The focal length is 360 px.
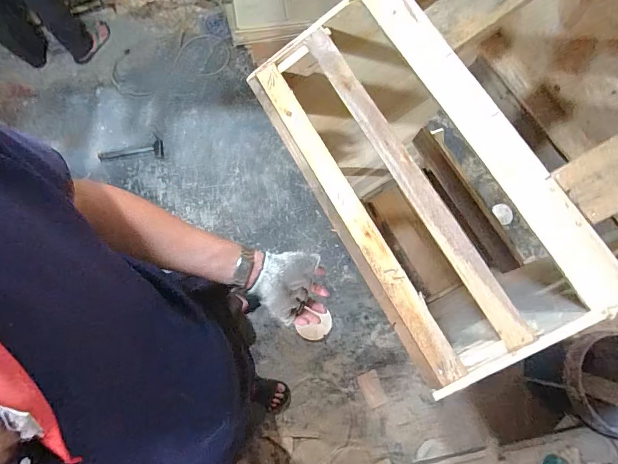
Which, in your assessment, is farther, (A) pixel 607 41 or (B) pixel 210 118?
(B) pixel 210 118

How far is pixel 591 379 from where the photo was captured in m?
1.19

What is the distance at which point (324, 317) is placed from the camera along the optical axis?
4.479 ft

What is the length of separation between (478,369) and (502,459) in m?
0.92

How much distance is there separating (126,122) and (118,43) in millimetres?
414

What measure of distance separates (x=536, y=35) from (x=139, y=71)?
5.242 ft

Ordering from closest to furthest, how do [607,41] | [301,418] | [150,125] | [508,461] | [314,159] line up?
1. [314,159]
2. [607,41]
3. [508,461]
4. [301,418]
5. [150,125]

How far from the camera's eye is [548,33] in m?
0.67

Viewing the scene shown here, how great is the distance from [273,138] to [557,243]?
1.31 m

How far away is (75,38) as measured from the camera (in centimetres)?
165.0

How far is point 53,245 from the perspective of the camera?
0.25 m

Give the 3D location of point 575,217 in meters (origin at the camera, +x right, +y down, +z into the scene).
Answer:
(0.295, -0.016, 0.402)

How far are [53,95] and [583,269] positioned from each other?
2003mm

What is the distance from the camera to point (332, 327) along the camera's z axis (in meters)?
1.36

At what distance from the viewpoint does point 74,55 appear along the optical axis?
1648 millimetres

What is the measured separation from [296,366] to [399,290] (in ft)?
3.17

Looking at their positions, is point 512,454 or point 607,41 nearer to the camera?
point 607,41

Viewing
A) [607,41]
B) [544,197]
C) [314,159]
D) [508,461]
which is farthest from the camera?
[508,461]

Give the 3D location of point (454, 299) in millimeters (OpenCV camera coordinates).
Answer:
(514, 238, 1285)

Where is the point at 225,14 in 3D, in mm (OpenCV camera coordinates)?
(-395, -1025, 1717)

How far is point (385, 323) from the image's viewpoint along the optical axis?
4.478 ft

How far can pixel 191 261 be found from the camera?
1.521ft

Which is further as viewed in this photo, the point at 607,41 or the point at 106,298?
the point at 607,41
